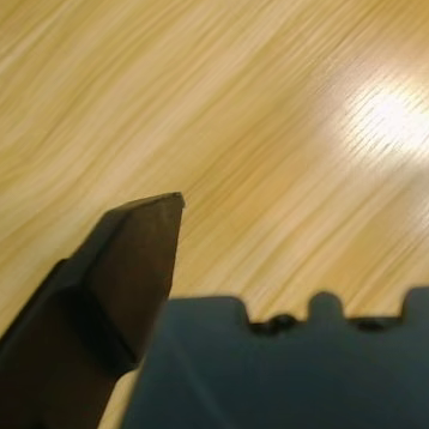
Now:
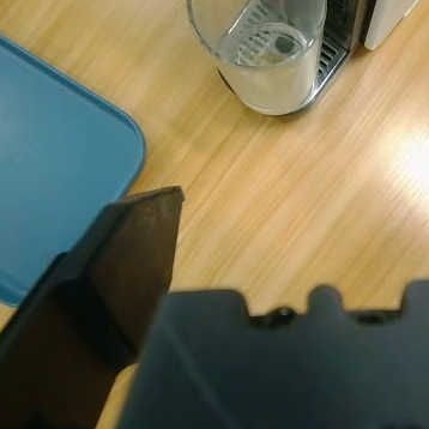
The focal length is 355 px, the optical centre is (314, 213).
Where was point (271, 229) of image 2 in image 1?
[174, 42]
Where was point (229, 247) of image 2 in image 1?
[113, 56]
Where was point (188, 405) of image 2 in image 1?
on the gripper
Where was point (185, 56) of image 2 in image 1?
out of view
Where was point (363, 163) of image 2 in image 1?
out of view
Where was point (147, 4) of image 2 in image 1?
out of view
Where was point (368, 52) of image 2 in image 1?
out of view
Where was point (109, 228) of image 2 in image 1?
on the gripper
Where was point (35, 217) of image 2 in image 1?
out of view
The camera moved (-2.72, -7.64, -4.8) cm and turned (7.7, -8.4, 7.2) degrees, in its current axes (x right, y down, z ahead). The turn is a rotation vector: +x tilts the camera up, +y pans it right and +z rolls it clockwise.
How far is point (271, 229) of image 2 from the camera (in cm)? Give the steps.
Same point in image 1: (174, 42)
Lens distortion: small
Corrected for the turn = (174, 42) rotated by (-7.7, 8.4, -7.2) degrees = (221, 118)
Shift in y = 118 - 229 = -111 px
Pixels from centre = 118 - 213 = -95 px
Depth = (focal length * move down - pixels from centre * move ahead) / shift = (355 * (-7.64) - (-95) * (-4.8)) / (-111) = (-2712.2 - 456) / (-111) = -3168.2 / (-111) = 28.5 cm
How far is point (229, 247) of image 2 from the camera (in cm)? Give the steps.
Same point in image 1: (113, 56)
Lens distortion: small
Corrected for the turn = (113, 56) rotated by (-7.7, 8.4, -7.2) degrees = (171, 139)
Shift in y = 139 - 247 = -108 px
Pixels from centre = 139 - 213 = -74 px
Depth = (focal length * move down - pixels from centre * move ahead) / shift = (355 * (-7.64) - (-74) * (-4.8)) / (-108) = (-2712.2 - 355.2) / (-108) = -3067.4 / (-108) = 28.4 cm
